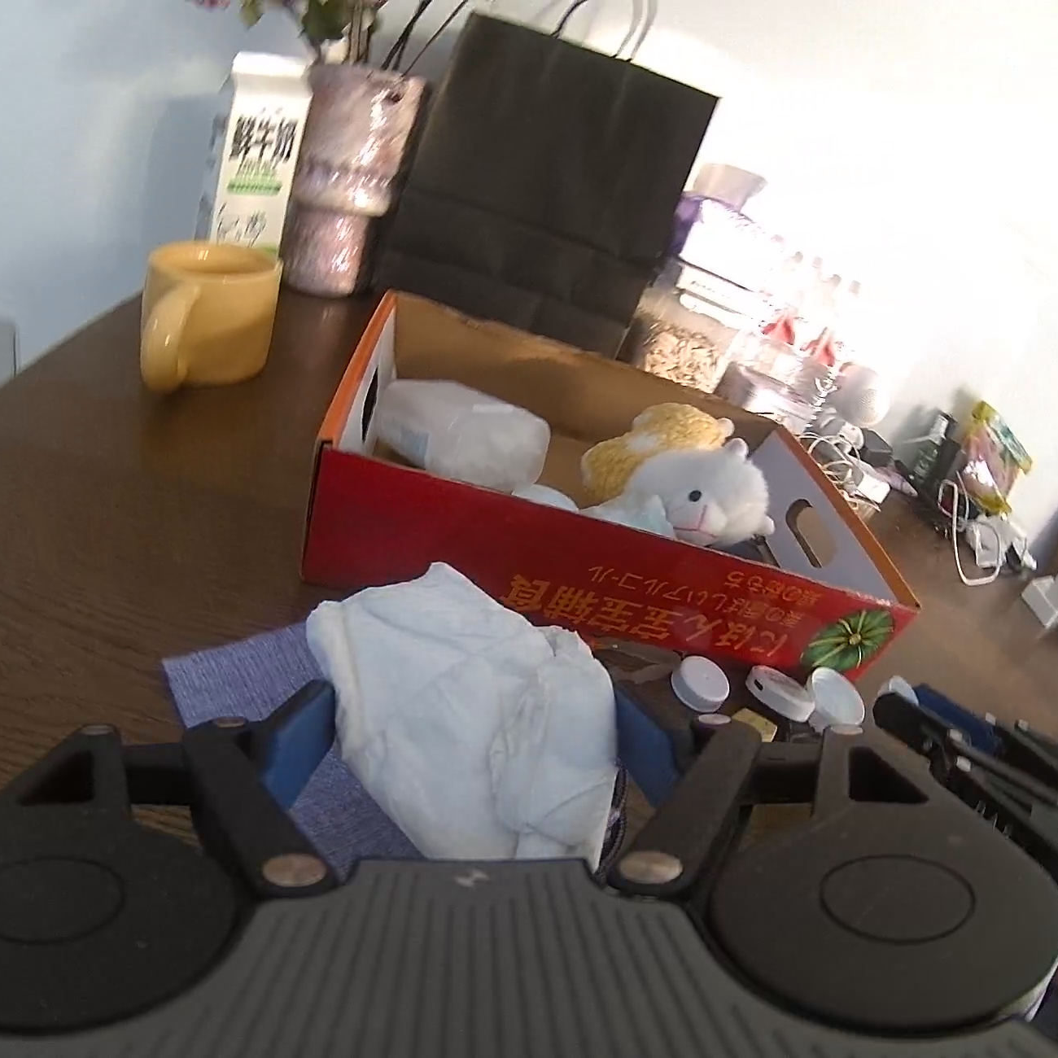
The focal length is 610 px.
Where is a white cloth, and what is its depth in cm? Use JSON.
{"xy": [475, 721], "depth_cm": 12.8}
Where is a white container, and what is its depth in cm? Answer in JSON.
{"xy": [258, 126], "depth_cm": 41.2}
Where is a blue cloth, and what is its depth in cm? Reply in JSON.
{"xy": [249, 677], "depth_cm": 20.7}
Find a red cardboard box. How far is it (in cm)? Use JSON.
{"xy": [824, 596], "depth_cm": 26.3}
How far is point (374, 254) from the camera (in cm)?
57.3
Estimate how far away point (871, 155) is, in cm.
51.5
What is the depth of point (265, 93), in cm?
39.6
